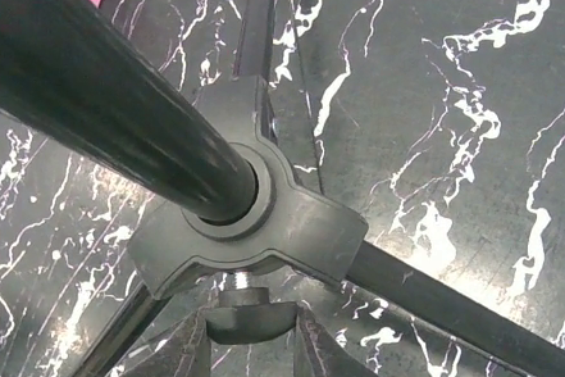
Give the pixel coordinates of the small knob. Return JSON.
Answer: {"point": [251, 317]}
